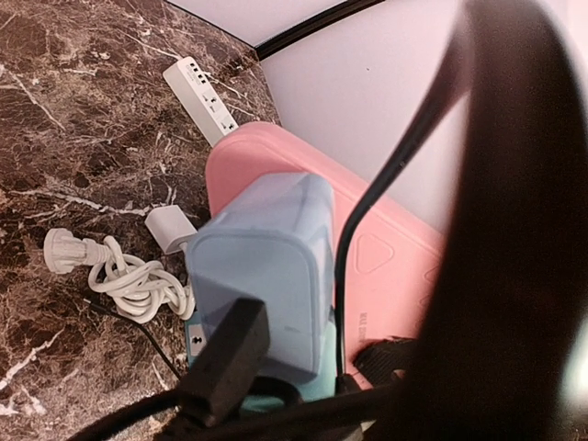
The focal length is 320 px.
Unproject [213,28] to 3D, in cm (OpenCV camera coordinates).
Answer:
(-14.7, -39.2, 54.9)

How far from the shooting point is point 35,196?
0.210 metres

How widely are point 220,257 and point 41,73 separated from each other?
1.072 ft

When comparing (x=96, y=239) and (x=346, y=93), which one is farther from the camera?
(x=346, y=93)

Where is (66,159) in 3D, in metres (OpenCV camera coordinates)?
(-0.207, -0.059, 0.244)

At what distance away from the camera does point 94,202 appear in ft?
0.866

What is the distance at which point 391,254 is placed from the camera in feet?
0.339

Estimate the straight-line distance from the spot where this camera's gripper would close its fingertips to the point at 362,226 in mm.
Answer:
58

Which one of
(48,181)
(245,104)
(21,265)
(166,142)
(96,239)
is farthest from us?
(245,104)

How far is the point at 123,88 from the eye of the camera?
324 mm

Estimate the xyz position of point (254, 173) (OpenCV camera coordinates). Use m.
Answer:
(-0.010, -0.015, 0.096)

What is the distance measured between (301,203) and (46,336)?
0.246 m

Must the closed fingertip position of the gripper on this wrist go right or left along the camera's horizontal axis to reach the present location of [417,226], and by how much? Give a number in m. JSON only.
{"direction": "right", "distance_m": 0.043}

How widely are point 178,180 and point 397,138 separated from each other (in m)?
0.500

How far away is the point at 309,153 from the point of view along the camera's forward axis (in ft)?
0.323

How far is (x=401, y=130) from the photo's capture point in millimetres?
658

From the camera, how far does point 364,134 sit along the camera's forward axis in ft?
2.285

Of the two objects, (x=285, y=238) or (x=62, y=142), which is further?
(x=62, y=142)

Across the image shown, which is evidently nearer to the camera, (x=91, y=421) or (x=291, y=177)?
(x=291, y=177)

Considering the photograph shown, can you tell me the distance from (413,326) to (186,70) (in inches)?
16.72

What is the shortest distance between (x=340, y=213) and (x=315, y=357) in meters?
0.050

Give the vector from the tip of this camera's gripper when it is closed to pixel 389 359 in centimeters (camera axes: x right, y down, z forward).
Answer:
(4.0, 0.3, 2.5)

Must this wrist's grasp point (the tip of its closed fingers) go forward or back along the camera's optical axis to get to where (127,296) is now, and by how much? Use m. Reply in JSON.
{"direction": "forward", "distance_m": 0.148}

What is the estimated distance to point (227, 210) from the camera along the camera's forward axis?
68 mm

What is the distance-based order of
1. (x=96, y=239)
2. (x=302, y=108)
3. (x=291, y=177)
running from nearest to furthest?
(x=291, y=177) < (x=96, y=239) < (x=302, y=108)

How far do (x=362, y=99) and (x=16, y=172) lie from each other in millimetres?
682

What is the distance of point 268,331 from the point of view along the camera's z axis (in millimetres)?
64
